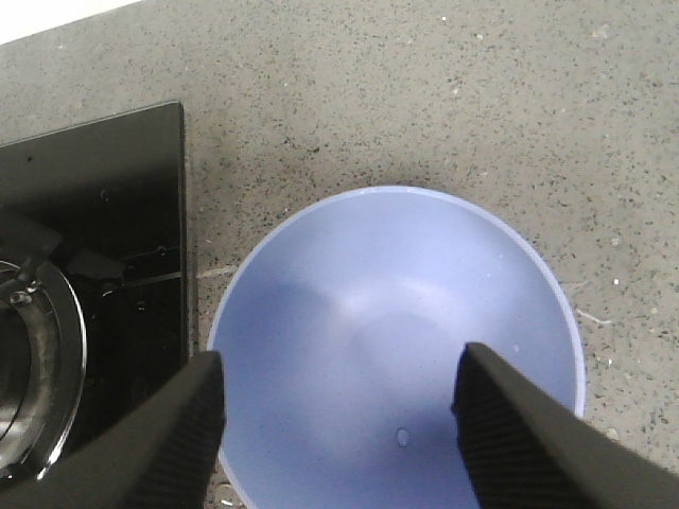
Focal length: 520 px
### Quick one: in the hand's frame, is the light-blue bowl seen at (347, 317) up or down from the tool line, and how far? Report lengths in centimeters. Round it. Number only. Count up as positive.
-7

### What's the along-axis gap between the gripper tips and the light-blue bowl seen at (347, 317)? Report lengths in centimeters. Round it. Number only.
15

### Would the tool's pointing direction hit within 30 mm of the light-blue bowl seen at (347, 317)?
no

